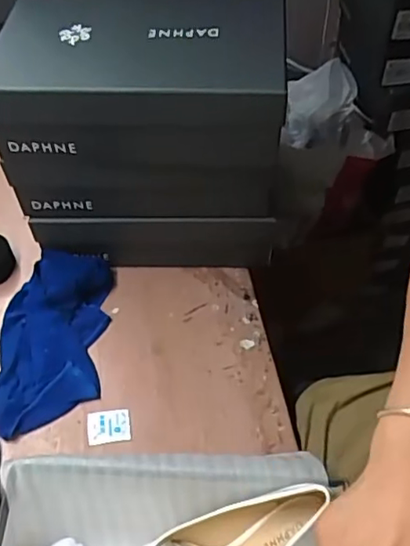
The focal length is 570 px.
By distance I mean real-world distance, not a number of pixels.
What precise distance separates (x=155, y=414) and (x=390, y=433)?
13.86 inches

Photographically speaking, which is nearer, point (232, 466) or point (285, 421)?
point (232, 466)

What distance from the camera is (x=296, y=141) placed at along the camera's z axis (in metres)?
1.007

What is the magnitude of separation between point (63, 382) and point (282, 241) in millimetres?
596

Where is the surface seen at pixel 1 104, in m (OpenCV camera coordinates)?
(-0.196, -0.163, 0.533)

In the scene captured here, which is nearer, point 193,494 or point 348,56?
point 193,494

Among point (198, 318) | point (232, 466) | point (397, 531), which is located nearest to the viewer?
point (397, 531)

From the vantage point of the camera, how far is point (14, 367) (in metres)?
0.659

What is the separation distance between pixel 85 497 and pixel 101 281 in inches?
10.38

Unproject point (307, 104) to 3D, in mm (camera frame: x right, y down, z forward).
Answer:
(177, -295, 1005)

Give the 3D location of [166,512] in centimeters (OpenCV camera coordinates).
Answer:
(-3.6, 21.9, 53.8)

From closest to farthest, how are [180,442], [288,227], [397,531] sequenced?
[397,531] → [180,442] → [288,227]

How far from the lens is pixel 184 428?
25.11 inches

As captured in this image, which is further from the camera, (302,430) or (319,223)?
(319,223)

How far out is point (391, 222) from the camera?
1278mm

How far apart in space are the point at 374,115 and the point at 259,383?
604 mm

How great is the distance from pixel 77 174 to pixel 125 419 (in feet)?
0.899

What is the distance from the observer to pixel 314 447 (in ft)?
2.037

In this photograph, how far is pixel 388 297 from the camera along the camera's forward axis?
1.396 m

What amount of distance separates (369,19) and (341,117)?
25.5cm

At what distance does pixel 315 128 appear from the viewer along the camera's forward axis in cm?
100.1

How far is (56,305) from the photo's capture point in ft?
2.278

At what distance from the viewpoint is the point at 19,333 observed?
2.271 feet
